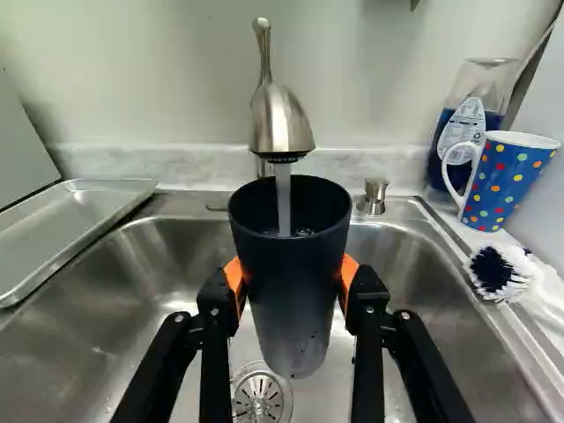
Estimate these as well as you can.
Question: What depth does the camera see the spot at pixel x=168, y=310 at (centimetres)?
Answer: 43.8

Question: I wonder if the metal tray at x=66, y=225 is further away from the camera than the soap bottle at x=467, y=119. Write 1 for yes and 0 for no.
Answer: 1

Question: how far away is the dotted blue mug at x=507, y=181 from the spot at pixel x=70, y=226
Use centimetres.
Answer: 78.0

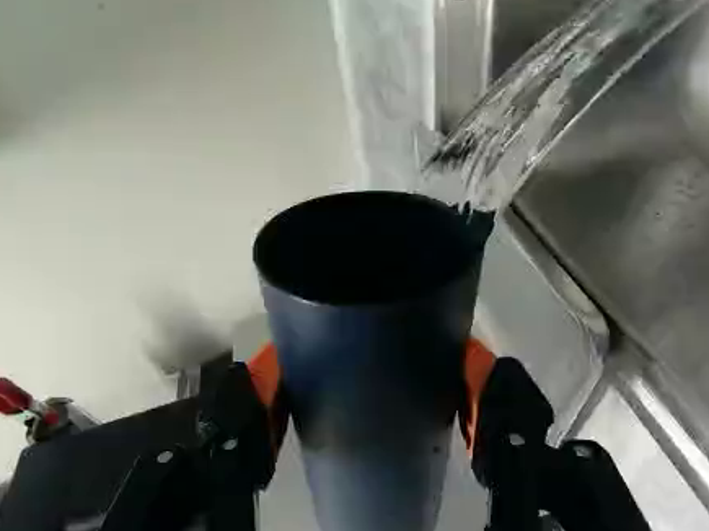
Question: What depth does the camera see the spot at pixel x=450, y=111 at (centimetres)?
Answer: 40.8

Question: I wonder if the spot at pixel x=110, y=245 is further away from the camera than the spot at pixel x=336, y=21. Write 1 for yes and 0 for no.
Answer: 1

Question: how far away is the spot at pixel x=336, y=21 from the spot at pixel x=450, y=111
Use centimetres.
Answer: 14.4

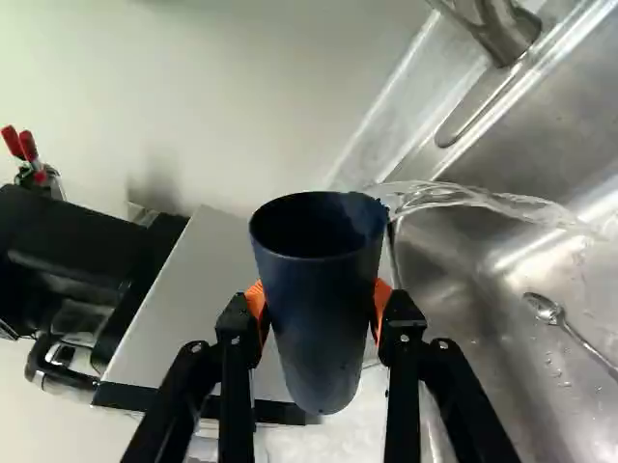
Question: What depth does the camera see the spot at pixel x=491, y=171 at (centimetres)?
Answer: 32.1

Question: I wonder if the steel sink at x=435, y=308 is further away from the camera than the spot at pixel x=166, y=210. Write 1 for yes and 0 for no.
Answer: 0

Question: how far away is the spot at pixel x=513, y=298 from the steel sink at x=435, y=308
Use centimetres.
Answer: 14.2

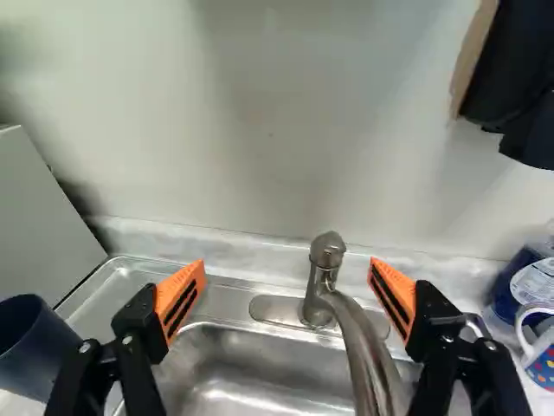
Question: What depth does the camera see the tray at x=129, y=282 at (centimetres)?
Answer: 48.5

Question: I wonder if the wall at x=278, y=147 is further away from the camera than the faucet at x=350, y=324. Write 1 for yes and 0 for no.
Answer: 1

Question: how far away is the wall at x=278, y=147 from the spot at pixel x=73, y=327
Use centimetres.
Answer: 51.0

